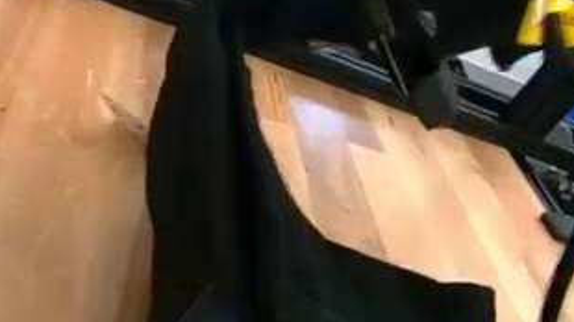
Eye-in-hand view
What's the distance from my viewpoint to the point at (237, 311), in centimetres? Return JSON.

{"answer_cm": 8.8}

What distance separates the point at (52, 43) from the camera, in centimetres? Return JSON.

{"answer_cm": 39.9}

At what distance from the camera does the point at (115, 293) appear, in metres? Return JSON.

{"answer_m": 0.261}

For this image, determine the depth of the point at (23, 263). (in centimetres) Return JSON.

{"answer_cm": 24.9}

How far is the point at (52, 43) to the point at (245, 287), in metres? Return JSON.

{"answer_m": 0.354}

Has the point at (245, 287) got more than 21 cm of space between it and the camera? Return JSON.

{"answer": false}

